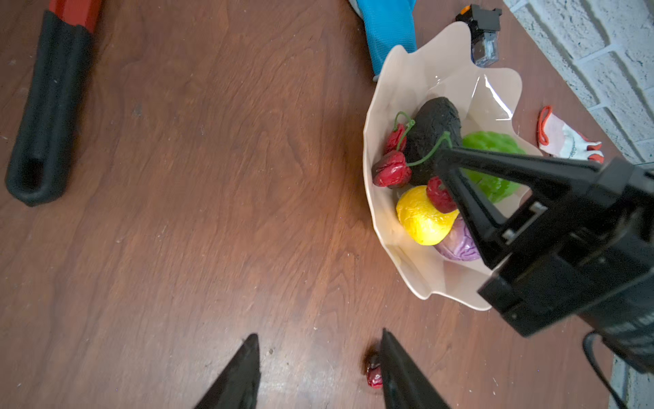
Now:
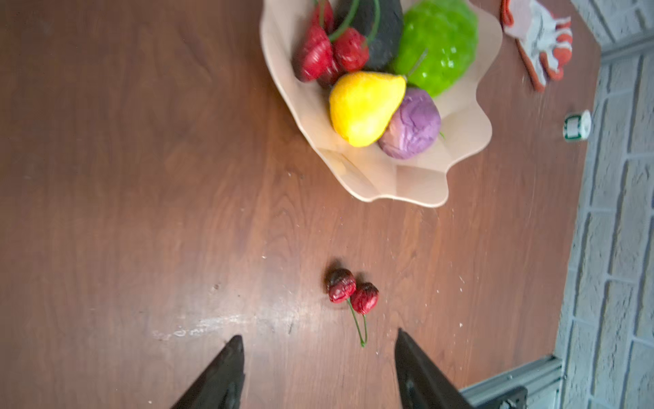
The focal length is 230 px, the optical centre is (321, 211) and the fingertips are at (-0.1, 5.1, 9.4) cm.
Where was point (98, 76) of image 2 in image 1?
[226, 165]
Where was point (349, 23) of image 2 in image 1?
[426, 159]
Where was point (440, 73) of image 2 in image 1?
[492, 193]
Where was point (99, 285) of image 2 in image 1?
[181, 335]
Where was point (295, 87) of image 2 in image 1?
[372, 189]
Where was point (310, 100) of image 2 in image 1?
[380, 199]
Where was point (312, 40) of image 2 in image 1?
[391, 159]
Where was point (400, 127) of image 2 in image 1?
[461, 236]
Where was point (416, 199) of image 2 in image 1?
[464, 300]
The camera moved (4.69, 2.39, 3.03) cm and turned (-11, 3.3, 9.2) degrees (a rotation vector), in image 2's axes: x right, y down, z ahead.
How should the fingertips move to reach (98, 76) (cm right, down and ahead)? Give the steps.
Same point in image 1: (226, 165)
Lens distortion: small
Corrected for the turn = (226, 165) rotated by (11, -3.3, -9.2) degrees = (194, 134)
Shift in x = 194 - 98 = 96 px
Pixels from centre = 194 - 321 = -127 px
Depth = (focal length × move right - pixels from centre × move ahead) / shift = (230 × 4.69 - (-127) × 3.03) / 96 = (1078.7 - (-384.81)) / 96 = 1463.51 / 96 = 15.2 cm
Right of the camera ≈ -14.7 cm
Down from the camera ≈ -8.4 cm
Offset = (right, down, depth) - fingertips = (-14.7, -8.4, 15.2) - (-0.1, 5.1, 9.4) = (-14.6, -13.5, 5.8) cm
Between the fingers? no
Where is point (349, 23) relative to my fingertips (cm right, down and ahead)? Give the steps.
Same point in image 1: (426, 159)
Lens distortion: small, but non-square pixels can throw off triangulation
Estimated depth ≈ 17.7 cm
Right of the camera ≈ 2.1 cm
Down from the camera ≈ -13.6 cm
Offset = (right, down, depth) - fingertips = (2.1, -13.6, 17.7) - (-0.1, 5.1, 9.4) = (2.2, -18.7, 8.3) cm
Between the fingers? no
